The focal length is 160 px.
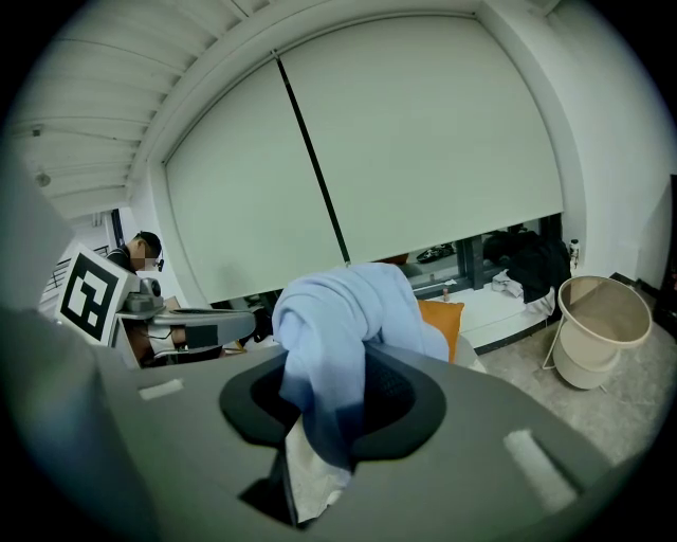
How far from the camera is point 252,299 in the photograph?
88.14 inches

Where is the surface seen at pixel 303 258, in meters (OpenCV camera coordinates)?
(-0.241, -0.067, 1.046)

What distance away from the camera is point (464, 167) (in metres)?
0.640

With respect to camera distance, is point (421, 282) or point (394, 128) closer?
point (394, 128)

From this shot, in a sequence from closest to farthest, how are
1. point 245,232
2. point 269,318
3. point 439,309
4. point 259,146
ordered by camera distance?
point 439,309 < point 259,146 < point 245,232 < point 269,318

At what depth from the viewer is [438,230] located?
78.8 centimetres

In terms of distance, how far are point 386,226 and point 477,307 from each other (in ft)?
2.528

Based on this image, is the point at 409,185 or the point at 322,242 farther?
the point at 322,242

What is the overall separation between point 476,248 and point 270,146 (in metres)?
1.458

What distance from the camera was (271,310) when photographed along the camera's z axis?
1327 mm

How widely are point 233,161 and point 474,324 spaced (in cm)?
195.3

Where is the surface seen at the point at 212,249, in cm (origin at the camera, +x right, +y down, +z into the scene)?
(-117.3, -18.0, 124.3)

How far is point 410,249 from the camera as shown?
2.820 feet

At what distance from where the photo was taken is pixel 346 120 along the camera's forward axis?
27.50 inches

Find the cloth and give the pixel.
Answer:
(335, 319)

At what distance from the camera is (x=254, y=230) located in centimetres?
106.5

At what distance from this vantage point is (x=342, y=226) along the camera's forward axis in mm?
911

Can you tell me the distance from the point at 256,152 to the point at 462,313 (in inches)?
66.63
